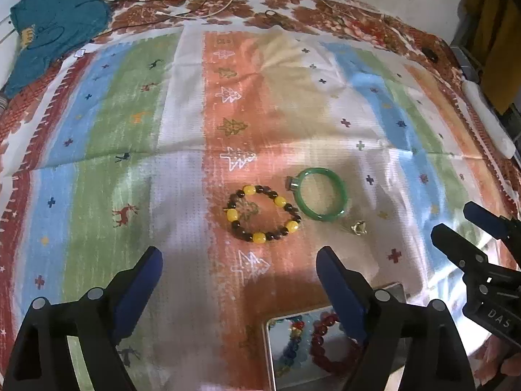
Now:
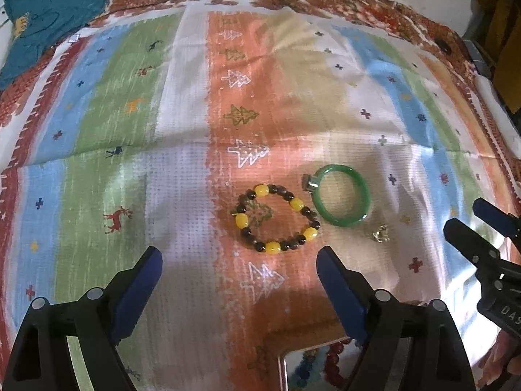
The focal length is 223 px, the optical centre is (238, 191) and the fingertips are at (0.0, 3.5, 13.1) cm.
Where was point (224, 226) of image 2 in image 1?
[217, 220]
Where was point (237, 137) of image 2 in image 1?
[229, 145]
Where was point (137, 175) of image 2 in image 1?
[143, 176]
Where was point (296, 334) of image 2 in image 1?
[282, 316]
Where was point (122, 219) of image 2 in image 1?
[128, 215]
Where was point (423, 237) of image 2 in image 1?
[401, 230]
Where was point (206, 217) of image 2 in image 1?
[202, 212]
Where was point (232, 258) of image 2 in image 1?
[224, 246]
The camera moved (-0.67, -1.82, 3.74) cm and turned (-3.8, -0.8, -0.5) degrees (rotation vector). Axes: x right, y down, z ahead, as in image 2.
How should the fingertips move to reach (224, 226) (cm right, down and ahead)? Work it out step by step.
Match in image 1: (217, 220)
Lens distortion: small
Without the rotation = (217, 220) rotated by (3.8, 0.8, 0.5) degrees = (220, 205)
Shift in y = 205 − 226 = -21 px
Pixels from centre = 205 − 191 = 14 px
Depth = (focal length × move down − pixels from centre × move ahead) ÷ shift = (223 × (-1.82) − 14 × 3.74) ÷ (-21) = (-405.86 − 52.36) ÷ (-21) = -458.22 ÷ (-21) = 21.8 cm
Right of the camera = (x − centre x) × depth ÷ focal length = (224 − 238) × 21.8 ÷ 223 = -1.4 cm
Down from the camera = (y − centre y) × depth ÷ focal length = (226 − 191) × 21.8 ÷ 223 = 3.4 cm
From the fingertips = (right, down, depth) − fingertips = (-1.4, 3.4, 21.8) − (0.0, 3.5, 13.1) = (-1.4, -0.1, 8.7) cm
If I closed now, would that point be between the fingertips? no
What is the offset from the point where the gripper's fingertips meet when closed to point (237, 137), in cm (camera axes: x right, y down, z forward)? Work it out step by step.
Match in image 1: (229, 145)
Lens distortion: small
Without the rotation = (229, 145) rotated by (3.8, 0.8, 0.5) degrees = (232, 129)
Shift in y = 129 − 137 = -8 px, too small to triangulate
Depth by eye ≈ 24.4 cm
Right of the camera = (x − centre x) × depth ÷ focal length = (237 − 238) × 24.4 ÷ 223 = -0.1 cm
Down from the camera = (y − centre y) × depth ÷ focal length = (137 − 191) × 24.4 ÷ 223 = -5.9 cm
From the fingertips = (right, down, depth) − fingertips = (-0.1, -5.9, 24.4) − (0.0, 3.5, 13.1) = (-0.1, -9.4, 11.3) cm
If I closed now, would that point be between the fingertips? no
